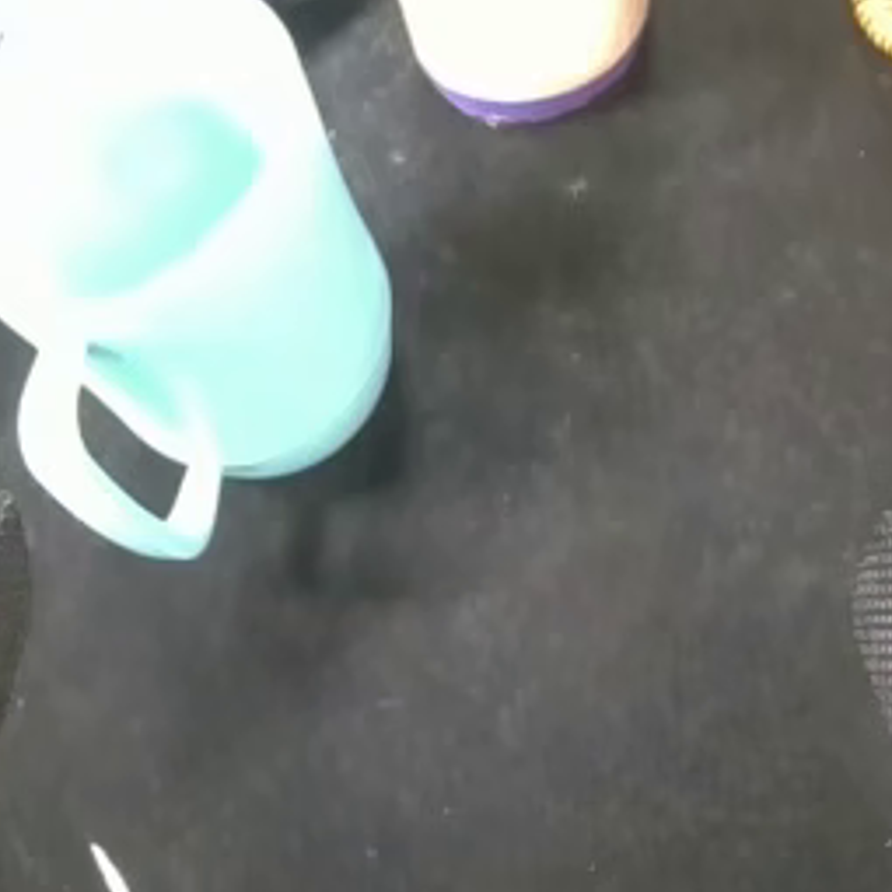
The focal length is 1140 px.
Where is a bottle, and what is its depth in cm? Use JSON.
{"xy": [522, 26], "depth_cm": 27.5}
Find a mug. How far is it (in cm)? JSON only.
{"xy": [141, 208], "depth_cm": 23.8}
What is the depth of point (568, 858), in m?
0.242
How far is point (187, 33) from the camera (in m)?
0.224
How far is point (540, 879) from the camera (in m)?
0.242
